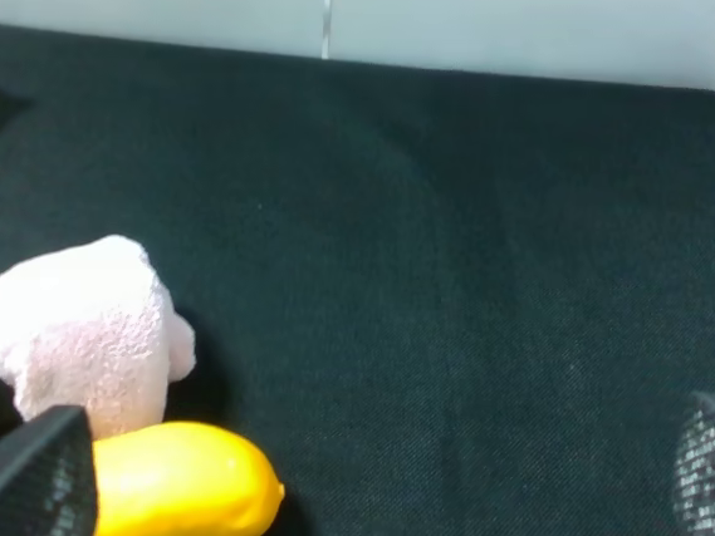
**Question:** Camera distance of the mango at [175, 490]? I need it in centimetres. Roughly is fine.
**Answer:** 34 cm

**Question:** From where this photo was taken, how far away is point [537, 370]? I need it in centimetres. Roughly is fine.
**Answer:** 46 cm

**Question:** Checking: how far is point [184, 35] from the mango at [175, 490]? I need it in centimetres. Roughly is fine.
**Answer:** 45 cm

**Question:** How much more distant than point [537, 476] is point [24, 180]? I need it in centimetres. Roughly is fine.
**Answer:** 11 cm

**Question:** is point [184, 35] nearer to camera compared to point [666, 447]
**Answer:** No

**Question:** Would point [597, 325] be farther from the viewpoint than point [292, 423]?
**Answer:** Yes

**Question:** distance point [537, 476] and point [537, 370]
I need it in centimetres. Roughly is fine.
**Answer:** 7 cm

